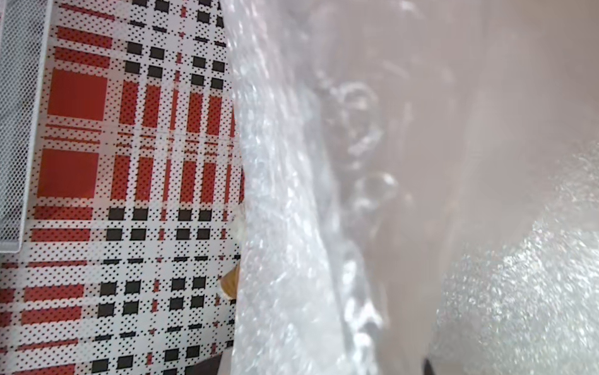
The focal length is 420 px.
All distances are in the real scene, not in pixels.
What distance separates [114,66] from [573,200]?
0.712 metres

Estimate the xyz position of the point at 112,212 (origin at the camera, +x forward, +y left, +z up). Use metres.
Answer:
(0.766, 0.292, -0.032)

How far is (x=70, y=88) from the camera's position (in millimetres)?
733

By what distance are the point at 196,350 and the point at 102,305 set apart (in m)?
0.174

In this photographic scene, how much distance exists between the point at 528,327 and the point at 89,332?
0.671m

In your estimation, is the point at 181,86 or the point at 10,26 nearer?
the point at 10,26

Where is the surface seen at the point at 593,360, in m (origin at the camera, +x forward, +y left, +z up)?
(0.275, -0.207, -0.114)

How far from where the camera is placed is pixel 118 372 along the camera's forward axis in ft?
2.559

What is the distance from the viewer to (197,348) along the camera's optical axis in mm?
833

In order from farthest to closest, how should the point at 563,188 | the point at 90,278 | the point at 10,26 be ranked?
1. the point at 90,278
2. the point at 10,26
3. the point at 563,188

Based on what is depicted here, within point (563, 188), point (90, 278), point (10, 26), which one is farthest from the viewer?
point (90, 278)

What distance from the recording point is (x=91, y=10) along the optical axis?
29.03 inches

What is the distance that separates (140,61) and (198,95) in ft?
0.344

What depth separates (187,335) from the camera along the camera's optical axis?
32.50 inches

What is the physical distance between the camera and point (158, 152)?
790mm

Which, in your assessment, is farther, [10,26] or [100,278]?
[100,278]

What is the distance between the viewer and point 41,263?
0.728 m

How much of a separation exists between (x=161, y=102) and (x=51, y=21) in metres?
0.185

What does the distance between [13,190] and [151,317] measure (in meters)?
0.275

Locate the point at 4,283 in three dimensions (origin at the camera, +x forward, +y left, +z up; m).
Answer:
(0.711, 0.406, -0.122)

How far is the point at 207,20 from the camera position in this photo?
2.669ft

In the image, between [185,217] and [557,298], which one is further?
[185,217]

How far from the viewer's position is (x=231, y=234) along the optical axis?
828mm
